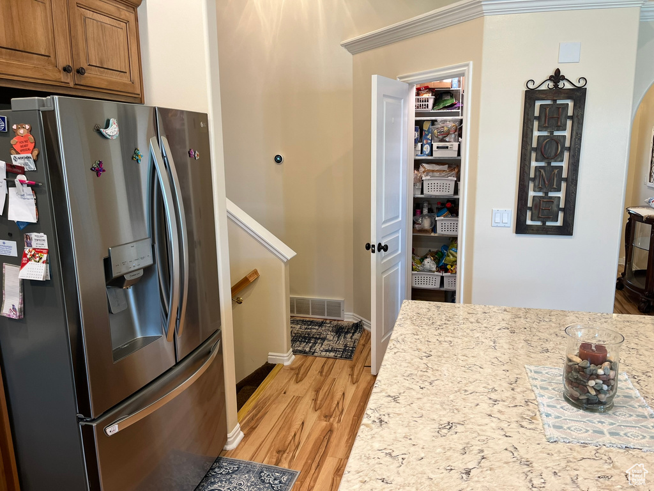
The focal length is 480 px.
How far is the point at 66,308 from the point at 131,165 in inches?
20.6

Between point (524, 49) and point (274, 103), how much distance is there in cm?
227

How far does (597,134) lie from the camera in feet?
9.21

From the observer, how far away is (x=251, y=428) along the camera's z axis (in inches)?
108

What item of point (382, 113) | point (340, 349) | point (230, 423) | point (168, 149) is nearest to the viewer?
point (168, 149)

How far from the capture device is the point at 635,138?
6.00 m

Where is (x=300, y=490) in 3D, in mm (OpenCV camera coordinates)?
(-124, 1139, 2230)

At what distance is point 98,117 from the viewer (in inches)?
61.1

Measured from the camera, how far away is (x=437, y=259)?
452 cm

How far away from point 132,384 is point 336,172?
2.92 m

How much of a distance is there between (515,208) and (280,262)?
1587mm

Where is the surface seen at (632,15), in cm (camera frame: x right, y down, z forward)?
(169, -127, 264)

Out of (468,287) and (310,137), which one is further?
(310,137)

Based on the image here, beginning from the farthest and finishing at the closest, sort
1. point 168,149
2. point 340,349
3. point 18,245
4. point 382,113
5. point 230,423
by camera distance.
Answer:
point 340,349
point 382,113
point 230,423
point 168,149
point 18,245

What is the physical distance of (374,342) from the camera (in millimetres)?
3314

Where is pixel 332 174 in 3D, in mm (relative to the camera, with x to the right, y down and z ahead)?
(49, -643, 4324)

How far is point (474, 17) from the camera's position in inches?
112

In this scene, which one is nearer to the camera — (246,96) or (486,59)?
(486,59)

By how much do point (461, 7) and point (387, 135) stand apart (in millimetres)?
863

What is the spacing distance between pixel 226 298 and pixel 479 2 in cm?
218

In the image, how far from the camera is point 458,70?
9.91 feet

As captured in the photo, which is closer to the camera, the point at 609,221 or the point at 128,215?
the point at 128,215

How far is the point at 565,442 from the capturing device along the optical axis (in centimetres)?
107
